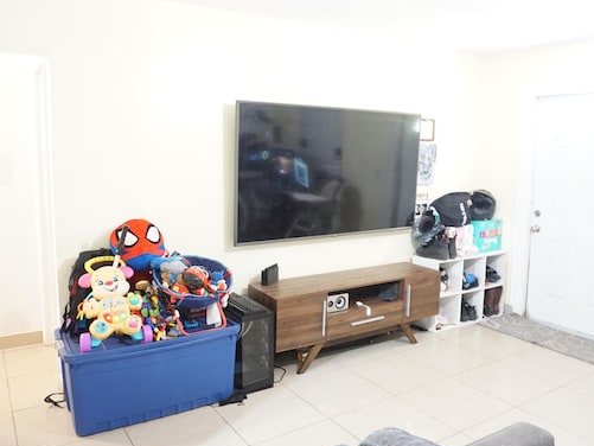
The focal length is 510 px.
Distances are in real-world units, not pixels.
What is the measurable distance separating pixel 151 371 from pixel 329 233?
1.62 m

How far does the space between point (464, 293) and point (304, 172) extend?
183cm

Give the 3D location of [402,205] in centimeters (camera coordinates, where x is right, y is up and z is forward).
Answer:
(85, 14, 407)

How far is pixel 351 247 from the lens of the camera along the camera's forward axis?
3.94 meters

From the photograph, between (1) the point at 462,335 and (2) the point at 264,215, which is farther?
(1) the point at 462,335

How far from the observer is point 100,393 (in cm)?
252

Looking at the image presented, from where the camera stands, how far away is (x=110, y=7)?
287 cm

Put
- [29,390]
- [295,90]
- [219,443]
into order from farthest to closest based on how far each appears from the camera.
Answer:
[295,90]
[29,390]
[219,443]

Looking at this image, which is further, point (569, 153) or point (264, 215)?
point (569, 153)

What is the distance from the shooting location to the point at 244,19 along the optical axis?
3276mm

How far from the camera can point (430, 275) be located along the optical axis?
3.86 meters

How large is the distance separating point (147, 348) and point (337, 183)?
5.81ft

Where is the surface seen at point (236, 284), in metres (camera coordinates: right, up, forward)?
(-0.41, -0.42, 3.46)

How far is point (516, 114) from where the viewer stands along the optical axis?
14.2 ft

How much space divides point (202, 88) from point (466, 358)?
8.47 feet

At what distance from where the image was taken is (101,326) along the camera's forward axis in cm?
252

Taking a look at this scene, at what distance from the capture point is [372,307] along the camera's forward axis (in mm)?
3598

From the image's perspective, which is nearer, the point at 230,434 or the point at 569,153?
the point at 230,434

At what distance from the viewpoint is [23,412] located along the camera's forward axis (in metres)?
2.75

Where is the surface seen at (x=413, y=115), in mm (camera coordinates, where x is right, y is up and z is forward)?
(917, 847, 3964)

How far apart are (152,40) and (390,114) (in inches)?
70.9

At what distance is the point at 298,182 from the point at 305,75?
2.53ft

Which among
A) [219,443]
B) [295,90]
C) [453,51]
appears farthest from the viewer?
[453,51]
